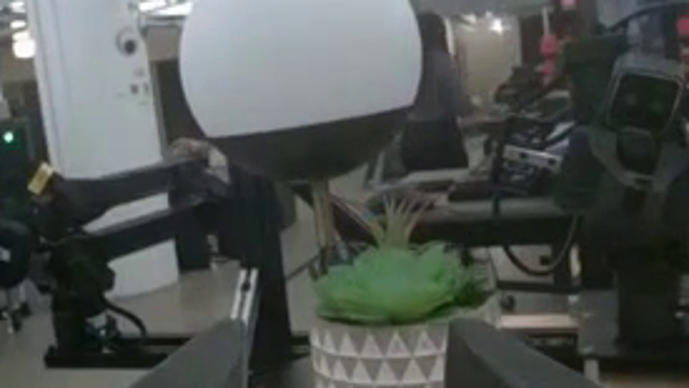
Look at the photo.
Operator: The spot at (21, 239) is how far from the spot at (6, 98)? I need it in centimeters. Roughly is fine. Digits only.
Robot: 466
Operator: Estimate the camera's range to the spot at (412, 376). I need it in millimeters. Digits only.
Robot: 515
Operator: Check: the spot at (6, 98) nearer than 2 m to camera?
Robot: no
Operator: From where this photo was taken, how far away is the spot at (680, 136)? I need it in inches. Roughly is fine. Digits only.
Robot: 24
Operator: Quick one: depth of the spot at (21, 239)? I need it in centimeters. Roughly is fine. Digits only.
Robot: 89
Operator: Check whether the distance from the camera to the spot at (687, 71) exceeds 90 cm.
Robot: no
